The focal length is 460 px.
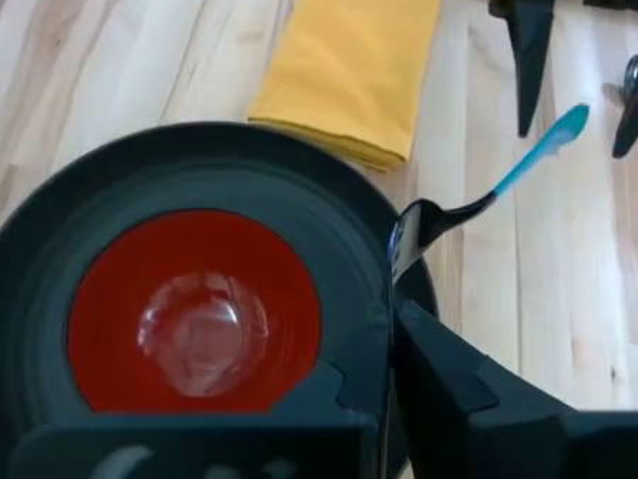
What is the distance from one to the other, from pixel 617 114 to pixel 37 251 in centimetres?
47.7

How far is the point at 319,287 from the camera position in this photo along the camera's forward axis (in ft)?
0.967

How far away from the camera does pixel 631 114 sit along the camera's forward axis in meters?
0.192

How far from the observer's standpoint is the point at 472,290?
1.059ft

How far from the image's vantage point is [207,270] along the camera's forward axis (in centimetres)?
24.3

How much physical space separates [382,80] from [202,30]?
0.469ft

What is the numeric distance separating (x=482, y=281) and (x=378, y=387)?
28.4cm

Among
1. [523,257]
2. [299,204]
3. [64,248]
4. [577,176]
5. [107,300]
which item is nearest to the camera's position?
[107,300]

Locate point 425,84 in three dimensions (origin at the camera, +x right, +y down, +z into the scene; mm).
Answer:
(89, -129, 382)

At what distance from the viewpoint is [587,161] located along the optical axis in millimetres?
386

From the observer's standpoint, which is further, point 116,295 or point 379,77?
point 379,77

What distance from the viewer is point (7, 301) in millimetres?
248

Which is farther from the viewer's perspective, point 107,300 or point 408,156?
point 408,156

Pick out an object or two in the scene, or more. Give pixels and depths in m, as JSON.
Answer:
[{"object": "yellow napkin", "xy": [355, 57], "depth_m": 0.360}]

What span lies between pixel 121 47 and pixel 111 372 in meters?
0.240

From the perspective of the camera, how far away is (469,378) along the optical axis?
6.6 centimetres

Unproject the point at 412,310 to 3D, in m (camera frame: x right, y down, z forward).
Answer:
(0.020, 0.015, 0.099)

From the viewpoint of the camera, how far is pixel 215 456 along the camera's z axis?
0.119 ft
